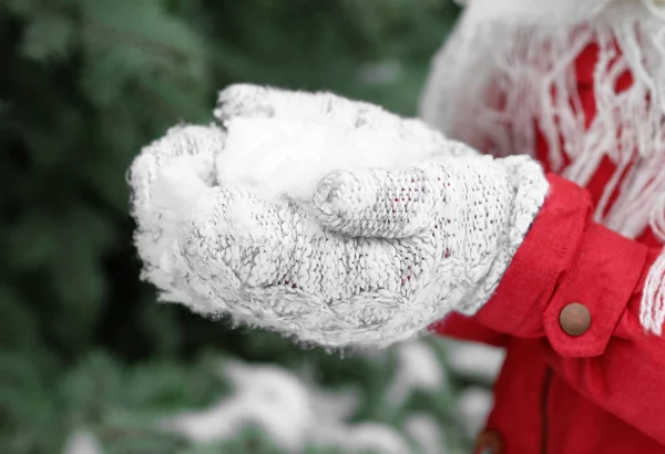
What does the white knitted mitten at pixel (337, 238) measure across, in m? 0.125 m
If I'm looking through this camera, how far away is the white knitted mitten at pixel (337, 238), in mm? 534 mm
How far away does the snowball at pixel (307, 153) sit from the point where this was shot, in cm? 55.8 cm
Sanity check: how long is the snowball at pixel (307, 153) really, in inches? 4.6 in
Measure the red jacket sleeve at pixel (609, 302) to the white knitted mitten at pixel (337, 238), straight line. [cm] 16.0 cm
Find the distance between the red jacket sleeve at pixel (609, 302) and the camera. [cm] 58.1 cm
